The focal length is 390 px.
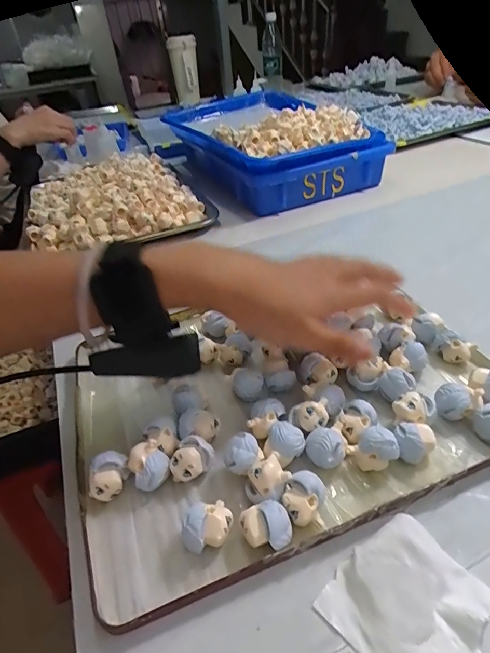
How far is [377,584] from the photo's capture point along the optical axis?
0.624ft

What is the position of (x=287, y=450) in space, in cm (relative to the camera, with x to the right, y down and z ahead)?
(2.7, 7.7, 24.4)

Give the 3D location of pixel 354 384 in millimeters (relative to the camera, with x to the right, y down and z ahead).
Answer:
(82, 43, 294)

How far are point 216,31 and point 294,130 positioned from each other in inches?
33.31

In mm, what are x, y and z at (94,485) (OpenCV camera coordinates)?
(-91, 96, 238)

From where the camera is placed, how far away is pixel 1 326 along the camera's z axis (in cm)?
26.6

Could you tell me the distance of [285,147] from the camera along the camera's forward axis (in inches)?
20.48

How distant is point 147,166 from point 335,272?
0.459 metres

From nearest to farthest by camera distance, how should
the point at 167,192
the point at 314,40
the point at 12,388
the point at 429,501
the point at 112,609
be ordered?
1. the point at 112,609
2. the point at 429,501
3. the point at 167,192
4. the point at 12,388
5. the point at 314,40

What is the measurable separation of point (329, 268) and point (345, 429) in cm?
11.2

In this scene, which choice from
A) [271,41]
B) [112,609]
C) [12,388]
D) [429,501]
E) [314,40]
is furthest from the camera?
[314,40]

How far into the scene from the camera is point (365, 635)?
7.20 inches

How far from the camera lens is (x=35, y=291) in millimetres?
254

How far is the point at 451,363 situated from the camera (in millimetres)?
309

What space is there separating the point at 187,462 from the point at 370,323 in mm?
194

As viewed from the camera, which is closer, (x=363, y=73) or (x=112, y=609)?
(x=112, y=609)

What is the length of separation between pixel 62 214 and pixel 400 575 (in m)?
0.542

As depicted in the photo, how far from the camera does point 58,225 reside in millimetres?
530

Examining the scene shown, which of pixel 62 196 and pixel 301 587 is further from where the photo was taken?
pixel 62 196

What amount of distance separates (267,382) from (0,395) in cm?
56.7

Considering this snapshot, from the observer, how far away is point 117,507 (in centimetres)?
24.3

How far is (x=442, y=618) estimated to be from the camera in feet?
0.614

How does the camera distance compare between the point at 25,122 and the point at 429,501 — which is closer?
the point at 429,501
